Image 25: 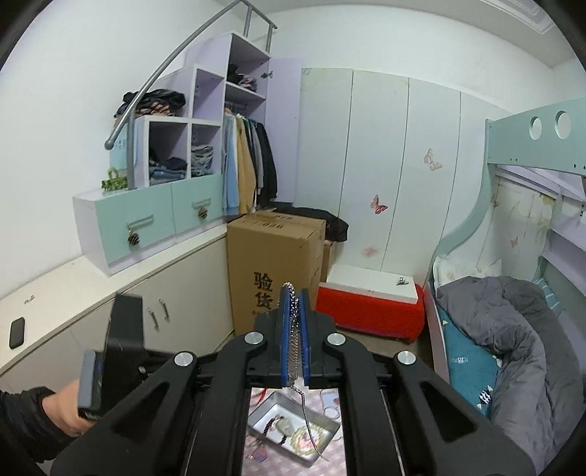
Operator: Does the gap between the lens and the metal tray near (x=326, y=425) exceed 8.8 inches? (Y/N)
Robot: Y.
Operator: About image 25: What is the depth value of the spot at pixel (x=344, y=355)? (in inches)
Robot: 2.7 inches.
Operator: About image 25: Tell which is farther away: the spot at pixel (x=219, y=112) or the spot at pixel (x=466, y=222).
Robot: The spot at pixel (x=466, y=222).
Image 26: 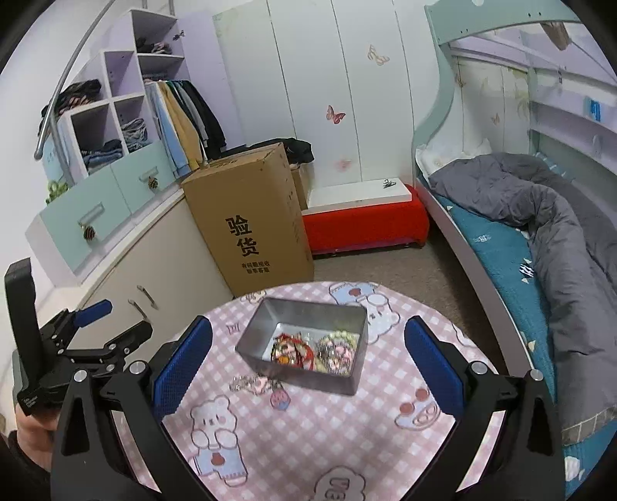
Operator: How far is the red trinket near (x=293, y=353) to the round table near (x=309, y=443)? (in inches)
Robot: 5.1 inches.
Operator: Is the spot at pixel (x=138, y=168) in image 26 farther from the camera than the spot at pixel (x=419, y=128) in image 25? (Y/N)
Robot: N.
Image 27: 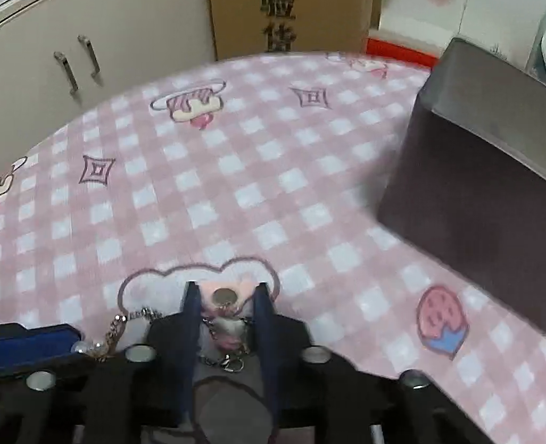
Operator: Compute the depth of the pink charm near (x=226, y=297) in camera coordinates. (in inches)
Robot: 4.8 inches.
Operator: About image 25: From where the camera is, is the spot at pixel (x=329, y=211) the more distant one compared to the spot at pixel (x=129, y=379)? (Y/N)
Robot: Y.
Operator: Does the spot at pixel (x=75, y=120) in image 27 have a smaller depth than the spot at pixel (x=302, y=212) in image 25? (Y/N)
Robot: Y.
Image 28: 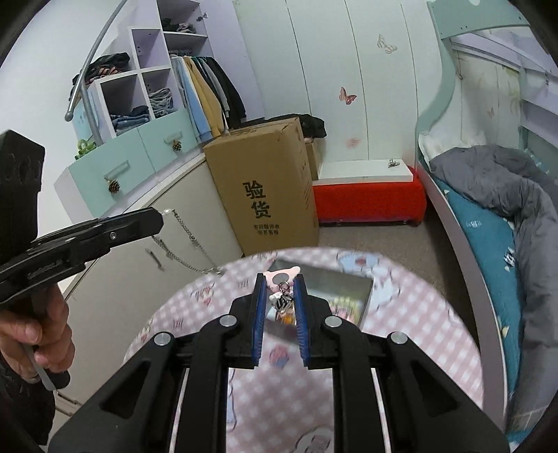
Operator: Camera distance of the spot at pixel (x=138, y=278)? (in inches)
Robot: 26.1 inches.
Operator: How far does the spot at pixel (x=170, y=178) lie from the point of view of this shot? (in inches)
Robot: 34.6 inches.
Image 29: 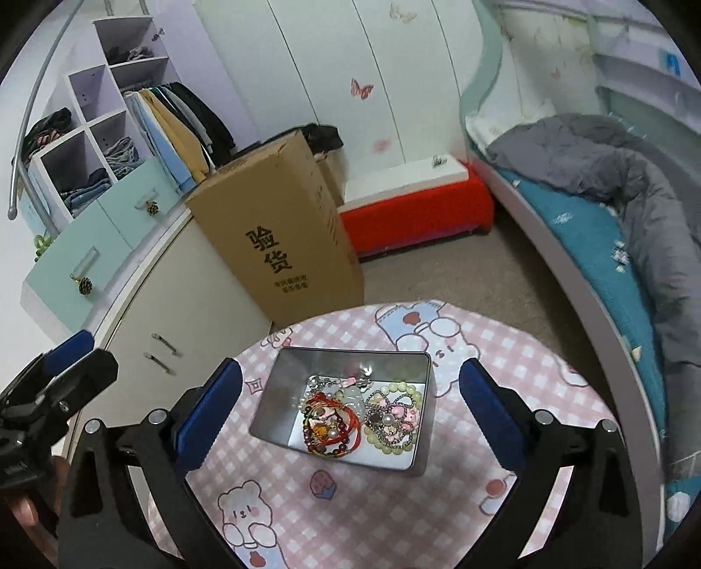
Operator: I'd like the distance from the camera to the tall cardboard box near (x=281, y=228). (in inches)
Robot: 36.4 inches.
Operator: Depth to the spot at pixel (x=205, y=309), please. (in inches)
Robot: 35.1 inches.
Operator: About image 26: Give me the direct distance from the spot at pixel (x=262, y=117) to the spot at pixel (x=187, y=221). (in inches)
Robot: 33.6 inches.
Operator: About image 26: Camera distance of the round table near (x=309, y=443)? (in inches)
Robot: 8.1 inches.
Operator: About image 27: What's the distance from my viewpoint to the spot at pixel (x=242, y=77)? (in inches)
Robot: 8.7 inches.
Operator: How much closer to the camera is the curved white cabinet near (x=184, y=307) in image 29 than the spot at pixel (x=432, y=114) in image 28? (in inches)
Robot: 10.3 inches.
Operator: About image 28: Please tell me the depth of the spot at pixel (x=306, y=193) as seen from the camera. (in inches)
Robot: 43.6 inches.
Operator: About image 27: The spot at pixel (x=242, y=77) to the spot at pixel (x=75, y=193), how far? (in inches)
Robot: 5.5 inches.
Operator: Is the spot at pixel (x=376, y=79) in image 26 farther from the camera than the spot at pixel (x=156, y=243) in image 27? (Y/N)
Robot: Y.
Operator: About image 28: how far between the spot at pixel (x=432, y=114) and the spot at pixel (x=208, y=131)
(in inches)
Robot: 58.6 inches.
